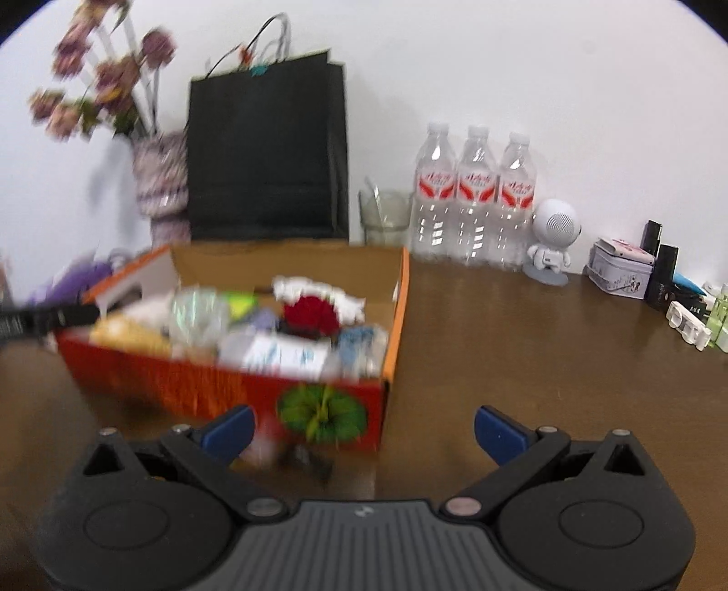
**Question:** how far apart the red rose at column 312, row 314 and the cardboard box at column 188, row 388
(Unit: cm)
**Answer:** about 13.9 cm

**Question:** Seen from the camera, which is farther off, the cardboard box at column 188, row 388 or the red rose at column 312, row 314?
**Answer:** the red rose

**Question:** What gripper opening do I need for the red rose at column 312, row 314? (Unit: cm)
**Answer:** about 5.3 cm

